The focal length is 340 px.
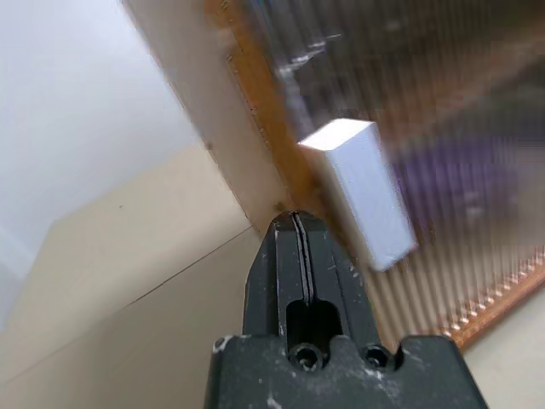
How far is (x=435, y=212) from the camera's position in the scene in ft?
0.469

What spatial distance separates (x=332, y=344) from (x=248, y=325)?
1.7 centimetres

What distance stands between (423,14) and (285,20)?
0.062m

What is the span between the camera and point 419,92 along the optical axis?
0.393 ft

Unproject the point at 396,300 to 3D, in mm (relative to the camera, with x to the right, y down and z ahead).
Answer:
(57, 43, 154)

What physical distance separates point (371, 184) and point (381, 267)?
0.030 meters

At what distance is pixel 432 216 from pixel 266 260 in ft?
0.307

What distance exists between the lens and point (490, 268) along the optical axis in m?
0.181

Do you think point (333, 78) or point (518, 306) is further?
point (518, 306)

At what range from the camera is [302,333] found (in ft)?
0.235

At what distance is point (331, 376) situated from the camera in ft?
0.187

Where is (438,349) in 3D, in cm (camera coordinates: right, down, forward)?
(3.1, 2.7, 6.2)

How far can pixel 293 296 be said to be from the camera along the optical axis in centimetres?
7.0

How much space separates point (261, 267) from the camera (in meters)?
0.079

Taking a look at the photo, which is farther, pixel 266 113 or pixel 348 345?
pixel 266 113

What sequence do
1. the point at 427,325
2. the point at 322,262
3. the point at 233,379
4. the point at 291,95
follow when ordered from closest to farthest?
the point at 233,379 → the point at 322,262 → the point at 291,95 → the point at 427,325

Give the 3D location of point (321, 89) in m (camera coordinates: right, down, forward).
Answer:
(0.015, -0.036, 0.103)

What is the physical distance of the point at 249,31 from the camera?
8.8cm

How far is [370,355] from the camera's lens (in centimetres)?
6.3

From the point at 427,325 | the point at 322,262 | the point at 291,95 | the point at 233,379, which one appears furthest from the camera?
the point at 427,325

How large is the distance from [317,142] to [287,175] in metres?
0.013

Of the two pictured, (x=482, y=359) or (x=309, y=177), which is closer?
(x=309, y=177)
